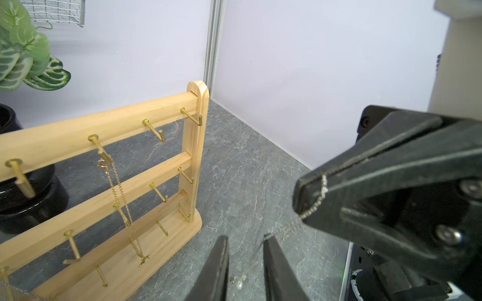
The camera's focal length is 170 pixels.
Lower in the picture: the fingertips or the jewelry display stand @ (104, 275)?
The jewelry display stand @ (104, 275).
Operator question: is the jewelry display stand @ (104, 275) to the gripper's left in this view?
Yes.
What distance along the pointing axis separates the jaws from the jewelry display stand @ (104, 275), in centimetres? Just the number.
9.0
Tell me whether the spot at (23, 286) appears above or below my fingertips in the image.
Below.
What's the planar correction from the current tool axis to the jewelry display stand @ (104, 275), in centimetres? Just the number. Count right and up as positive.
[-21.8, -19.8]
